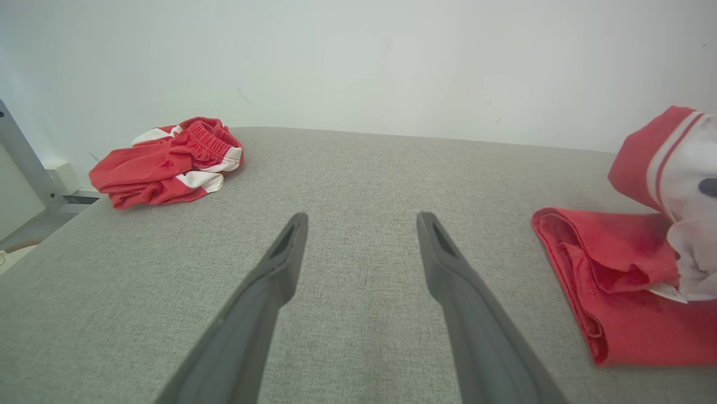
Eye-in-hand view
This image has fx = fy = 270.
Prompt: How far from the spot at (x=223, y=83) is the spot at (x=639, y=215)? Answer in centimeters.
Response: 71.8 cm

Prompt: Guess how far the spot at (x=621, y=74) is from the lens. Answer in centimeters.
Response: 53.4 cm

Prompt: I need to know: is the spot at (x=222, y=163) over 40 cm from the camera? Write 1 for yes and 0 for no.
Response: 0

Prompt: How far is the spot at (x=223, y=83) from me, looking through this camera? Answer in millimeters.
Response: 593 mm

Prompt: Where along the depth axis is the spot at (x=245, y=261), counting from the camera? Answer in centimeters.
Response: 22.4 cm

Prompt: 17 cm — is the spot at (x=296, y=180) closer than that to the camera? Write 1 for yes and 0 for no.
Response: 0

